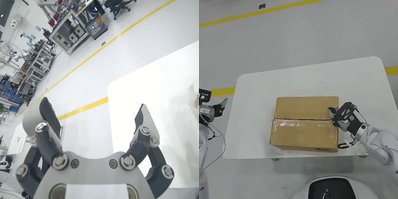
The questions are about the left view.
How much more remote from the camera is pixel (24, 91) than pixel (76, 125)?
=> Depth difference is 8.0 feet.
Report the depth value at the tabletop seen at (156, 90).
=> Around 1.5 feet.
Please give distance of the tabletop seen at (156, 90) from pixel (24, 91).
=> Around 17.5 feet, point to point.
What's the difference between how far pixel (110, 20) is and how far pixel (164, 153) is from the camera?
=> By about 7.0 feet.
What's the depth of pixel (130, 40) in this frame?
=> 5.5 feet or so.
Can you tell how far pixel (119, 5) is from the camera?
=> The depth is 7.2 feet.
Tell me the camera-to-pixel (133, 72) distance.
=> Roughly 1.9 feet from the viewpoint.
